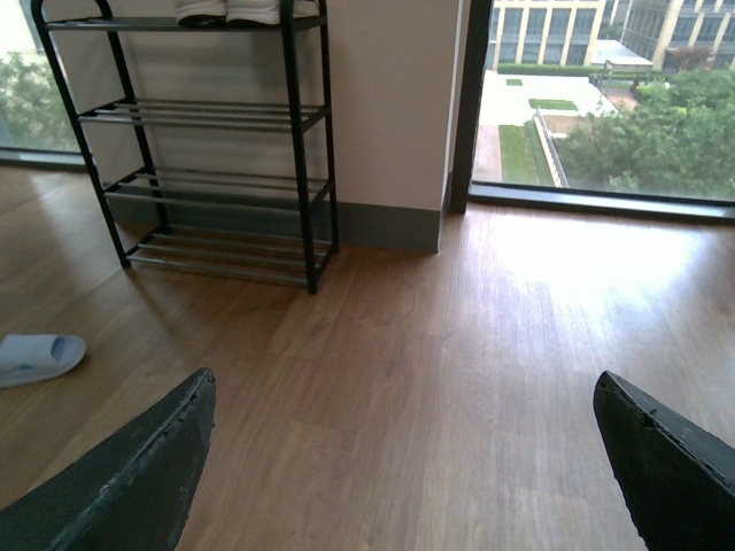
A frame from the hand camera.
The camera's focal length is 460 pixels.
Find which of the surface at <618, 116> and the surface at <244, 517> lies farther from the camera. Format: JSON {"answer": "surface at <618, 116>"}
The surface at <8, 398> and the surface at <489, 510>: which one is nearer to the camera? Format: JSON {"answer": "surface at <489, 510>"}
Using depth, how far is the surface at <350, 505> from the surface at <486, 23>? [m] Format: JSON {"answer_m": 1.073}
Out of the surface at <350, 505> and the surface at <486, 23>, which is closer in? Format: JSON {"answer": "surface at <350, 505>"}
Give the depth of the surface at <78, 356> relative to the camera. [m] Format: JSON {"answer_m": 0.844}
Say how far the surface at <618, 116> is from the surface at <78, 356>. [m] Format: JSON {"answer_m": 1.463}
